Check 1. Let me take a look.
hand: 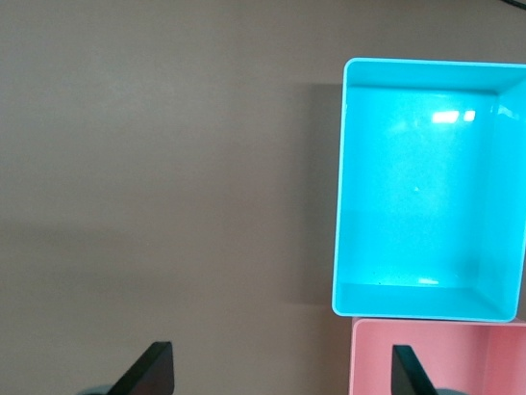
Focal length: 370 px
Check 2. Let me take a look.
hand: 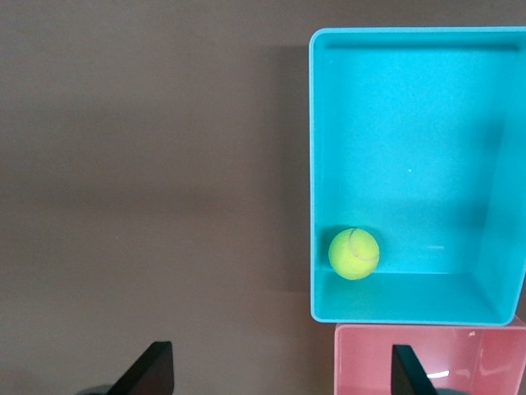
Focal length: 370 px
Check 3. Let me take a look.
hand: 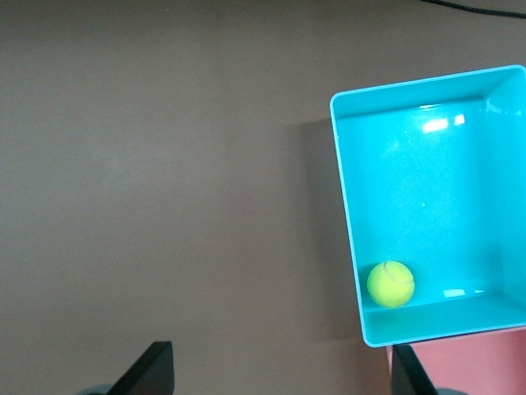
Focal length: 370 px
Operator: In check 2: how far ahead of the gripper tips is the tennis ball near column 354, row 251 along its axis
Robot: 299 mm
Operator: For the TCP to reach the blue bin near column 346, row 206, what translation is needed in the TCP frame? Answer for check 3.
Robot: 59 mm to the right, 38 mm up, 303 mm forward
